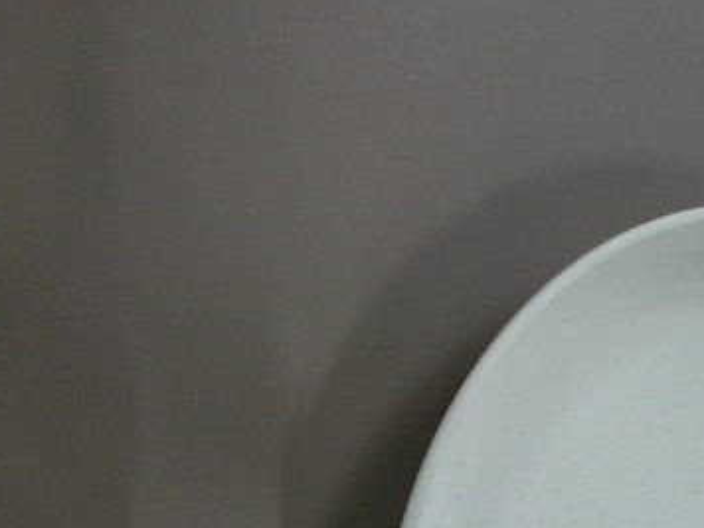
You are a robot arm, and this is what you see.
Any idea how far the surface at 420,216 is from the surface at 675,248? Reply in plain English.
About 70 mm apart.

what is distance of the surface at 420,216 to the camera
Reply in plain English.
Depth: 249 mm.

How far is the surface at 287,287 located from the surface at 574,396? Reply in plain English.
The distance is about 82 mm.

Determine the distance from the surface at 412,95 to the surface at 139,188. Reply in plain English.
Looks like 76 mm.

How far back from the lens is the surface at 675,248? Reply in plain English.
Roughly 243 mm from the viewpoint.

